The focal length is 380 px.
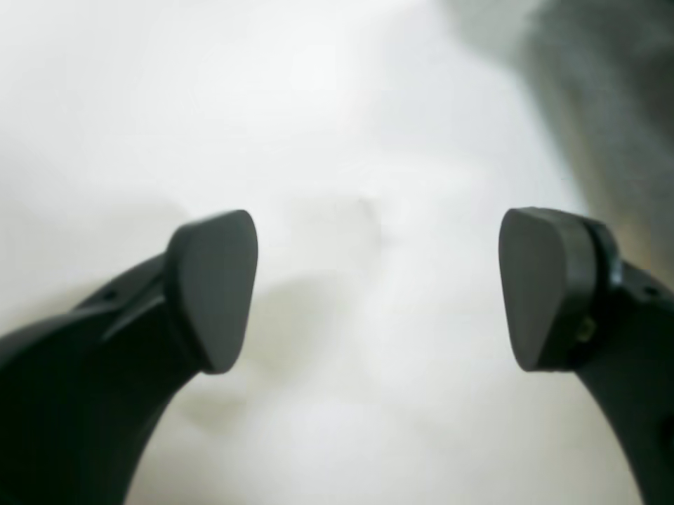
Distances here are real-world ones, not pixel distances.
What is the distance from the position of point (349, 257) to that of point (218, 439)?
4.31 inches

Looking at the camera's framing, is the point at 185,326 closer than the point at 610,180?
Yes

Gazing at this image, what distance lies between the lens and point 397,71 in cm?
18.5

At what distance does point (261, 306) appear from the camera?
0.626ft

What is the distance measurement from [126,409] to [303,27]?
18.2 cm

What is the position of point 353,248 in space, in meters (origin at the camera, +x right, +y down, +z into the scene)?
(0.009, -0.002, 0.190)

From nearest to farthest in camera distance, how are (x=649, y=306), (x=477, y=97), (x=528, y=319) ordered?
1. (x=649, y=306)
2. (x=528, y=319)
3. (x=477, y=97)

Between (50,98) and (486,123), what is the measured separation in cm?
20.9

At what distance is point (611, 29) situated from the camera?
0.185 m

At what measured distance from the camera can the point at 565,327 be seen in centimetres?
6.8

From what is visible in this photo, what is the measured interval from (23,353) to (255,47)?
0.574ft

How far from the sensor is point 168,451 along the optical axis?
195 mm

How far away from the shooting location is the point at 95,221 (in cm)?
19.5

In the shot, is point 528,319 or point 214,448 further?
point 214,448

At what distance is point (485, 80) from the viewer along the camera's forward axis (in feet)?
0.605

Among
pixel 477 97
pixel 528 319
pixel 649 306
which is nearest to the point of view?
pixel 649 306

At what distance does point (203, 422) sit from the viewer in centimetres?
19.4

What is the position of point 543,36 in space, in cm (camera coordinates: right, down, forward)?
(10.7, -11.3, 18.6)

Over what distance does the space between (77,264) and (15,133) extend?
68mm

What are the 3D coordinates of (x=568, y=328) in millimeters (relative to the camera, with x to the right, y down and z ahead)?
(45, 15, 68)

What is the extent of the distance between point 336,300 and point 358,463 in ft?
0.271

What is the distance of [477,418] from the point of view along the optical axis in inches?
7.25

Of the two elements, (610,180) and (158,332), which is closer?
(158,332)
